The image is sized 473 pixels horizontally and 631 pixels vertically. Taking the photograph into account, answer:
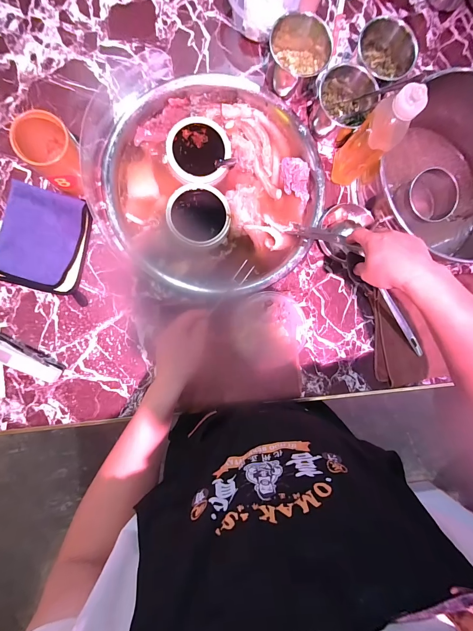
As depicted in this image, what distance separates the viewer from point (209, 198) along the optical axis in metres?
0.582

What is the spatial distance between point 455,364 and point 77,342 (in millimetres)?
616

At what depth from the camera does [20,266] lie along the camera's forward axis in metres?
0.540

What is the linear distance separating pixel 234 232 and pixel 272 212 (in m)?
0.101

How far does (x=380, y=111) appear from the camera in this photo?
1.524ft

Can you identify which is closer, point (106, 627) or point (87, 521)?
point (106, 627)

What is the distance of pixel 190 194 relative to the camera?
1.885 feet

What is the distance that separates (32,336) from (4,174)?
314 millimetres

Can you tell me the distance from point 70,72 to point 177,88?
0.210 meters

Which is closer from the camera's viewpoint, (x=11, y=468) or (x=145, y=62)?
(x=145, y=62)

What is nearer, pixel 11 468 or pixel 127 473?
pixel 127 473

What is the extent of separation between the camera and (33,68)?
21.90 inches

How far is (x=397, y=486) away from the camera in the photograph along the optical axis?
0.265 m

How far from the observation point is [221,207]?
1.930 feet

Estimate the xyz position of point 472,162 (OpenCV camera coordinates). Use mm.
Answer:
(563, -364, 681)

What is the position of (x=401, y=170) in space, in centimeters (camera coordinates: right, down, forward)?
(40.0, -35.3, 69.5)

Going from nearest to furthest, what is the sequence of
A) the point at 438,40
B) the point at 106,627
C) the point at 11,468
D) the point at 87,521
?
1. the point at 106,627
2. the point at 87,521
3. the point at 438,40
4. the point at 11,468

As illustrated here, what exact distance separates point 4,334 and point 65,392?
15.8 centimetres

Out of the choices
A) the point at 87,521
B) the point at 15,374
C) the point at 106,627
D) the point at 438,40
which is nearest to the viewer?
the point at 106,627

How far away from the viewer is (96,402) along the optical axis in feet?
1.844

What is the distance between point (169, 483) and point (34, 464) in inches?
54.12

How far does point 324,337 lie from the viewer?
0.613m

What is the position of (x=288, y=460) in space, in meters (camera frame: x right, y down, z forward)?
(0.058, 0.160, 0.317)
